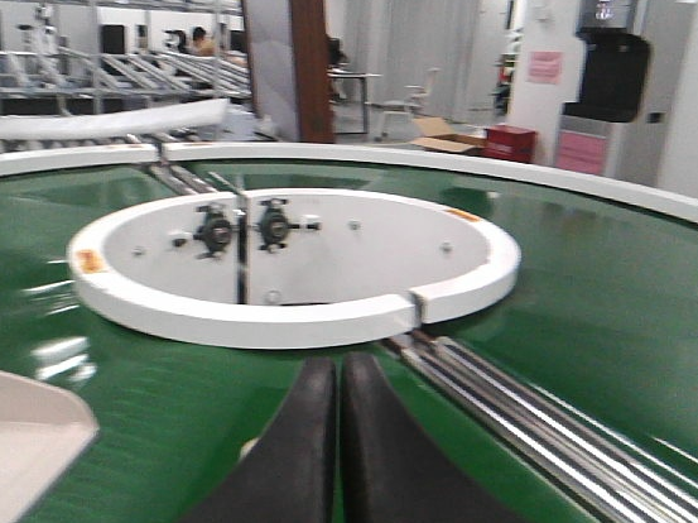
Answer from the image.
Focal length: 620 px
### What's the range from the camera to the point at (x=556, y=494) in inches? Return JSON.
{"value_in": 19.2}

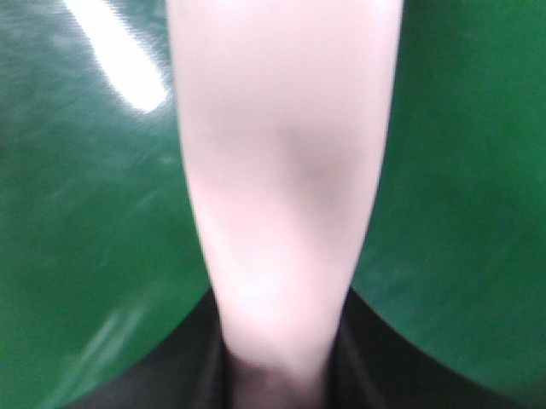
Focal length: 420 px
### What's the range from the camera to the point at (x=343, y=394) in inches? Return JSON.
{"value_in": 2.4}

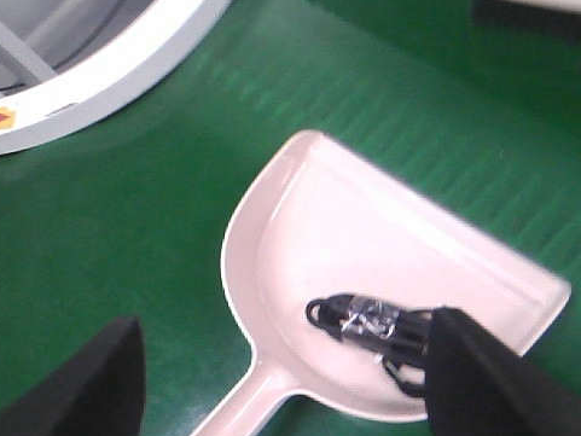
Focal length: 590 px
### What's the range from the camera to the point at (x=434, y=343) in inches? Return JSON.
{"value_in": 4.7}

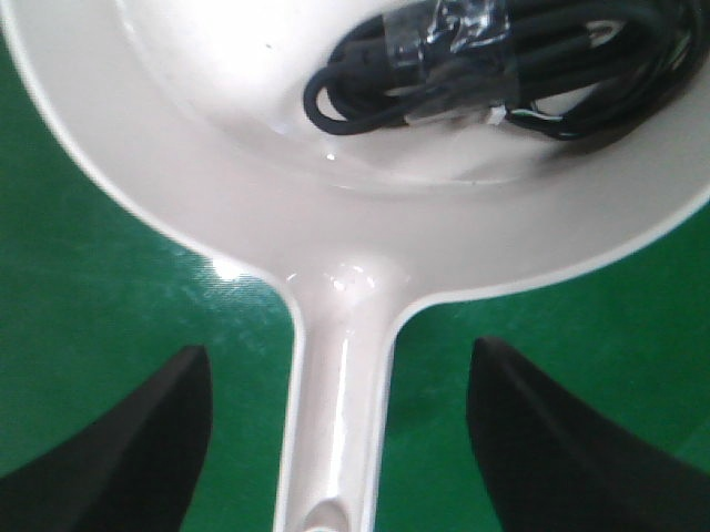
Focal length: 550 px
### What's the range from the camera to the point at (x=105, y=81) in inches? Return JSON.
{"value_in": 7.3}

